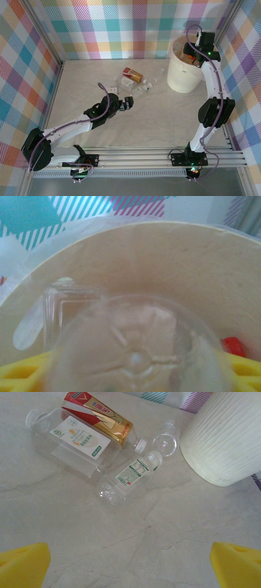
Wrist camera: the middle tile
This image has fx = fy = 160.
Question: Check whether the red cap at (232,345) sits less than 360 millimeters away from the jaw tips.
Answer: yep

